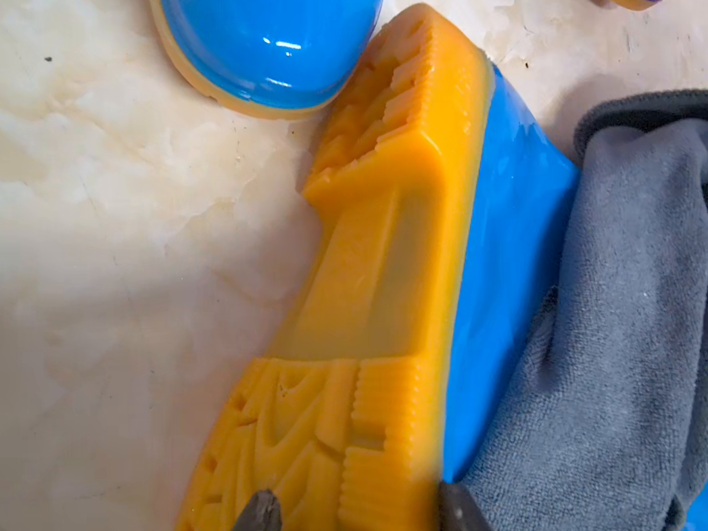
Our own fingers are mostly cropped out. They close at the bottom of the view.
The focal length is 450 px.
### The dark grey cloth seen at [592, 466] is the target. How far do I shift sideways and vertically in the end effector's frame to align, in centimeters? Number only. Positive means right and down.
+8.7, +4.8

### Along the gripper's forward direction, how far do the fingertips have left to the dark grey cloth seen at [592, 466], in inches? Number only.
2.1

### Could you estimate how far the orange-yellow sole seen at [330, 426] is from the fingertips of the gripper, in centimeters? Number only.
1.8

